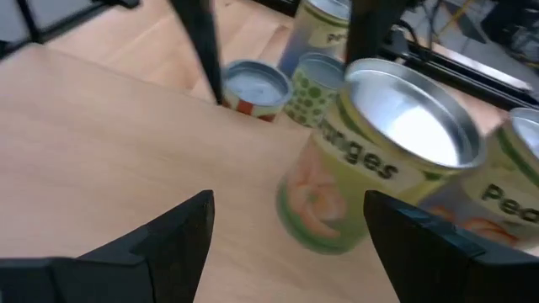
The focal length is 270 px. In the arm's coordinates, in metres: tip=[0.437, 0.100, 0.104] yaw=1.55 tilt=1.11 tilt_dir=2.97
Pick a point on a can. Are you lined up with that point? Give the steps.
Can: at (370, 159)
Where the gripper would land if lowered straight down: (251, 259)
Error right in the image: about 0.030 m
Error up in the image: about 0.016 m
Image right, in the arm's axes = (cos(yaw), sin(yaw)) = (cos(1.55), sin(1.55)) = (0.021, 1.000)
Image up, in the arm's axes = (-sin(yaw), cos(yaw)) = (-1.000, 0.021)
Move = error right * image right + error up * image up = 0.030 * (0.021, 1.000) + 0.016 * (-1.000, 0.021) = (-0.015, 0.030) m
Goal = tip + move = (0.437, 0.100) + (-0.015, 0.030) = (0.422, 0.130) m
Length of the move = sqrt((-0.015)^2 + 0.030^2) = 0.034 m
Lined up (within 0.02 m)? 0.034 >= 0.02, so no
